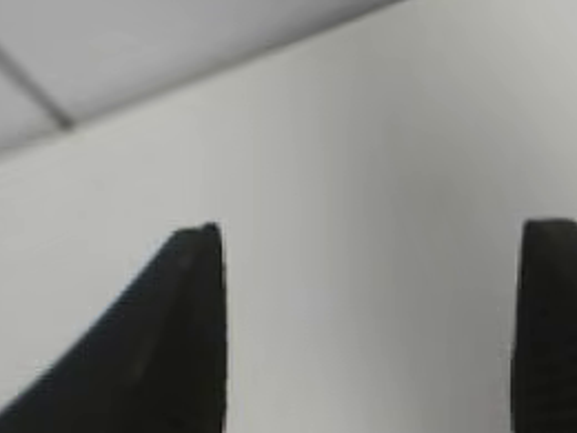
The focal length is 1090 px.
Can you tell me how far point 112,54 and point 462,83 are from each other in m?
0.139

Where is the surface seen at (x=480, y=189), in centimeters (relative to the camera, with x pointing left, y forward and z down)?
(-7.3, 41.3, -1.0)

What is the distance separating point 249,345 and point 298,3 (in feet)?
0.446

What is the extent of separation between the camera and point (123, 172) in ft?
1.468

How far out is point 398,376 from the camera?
0.399 metres

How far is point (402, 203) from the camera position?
41.8 centimetres

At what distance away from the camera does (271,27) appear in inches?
17.59

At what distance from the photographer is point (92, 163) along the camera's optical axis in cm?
45.2

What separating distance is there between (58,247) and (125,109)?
6.2cm

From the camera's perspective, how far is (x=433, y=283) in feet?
1.331

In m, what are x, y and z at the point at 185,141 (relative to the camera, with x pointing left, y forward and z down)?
(0.042, 0.446, -0.031)

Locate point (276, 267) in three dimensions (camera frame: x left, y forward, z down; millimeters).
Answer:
(4, 421, 19)

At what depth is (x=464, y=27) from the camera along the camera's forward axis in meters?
0.434

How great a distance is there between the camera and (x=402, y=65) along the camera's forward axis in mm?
435

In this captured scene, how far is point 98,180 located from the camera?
44.9 centimetres

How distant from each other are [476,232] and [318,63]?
3.81 inches

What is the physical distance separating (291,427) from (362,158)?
0.103 meters

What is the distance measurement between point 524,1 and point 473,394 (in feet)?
0.517
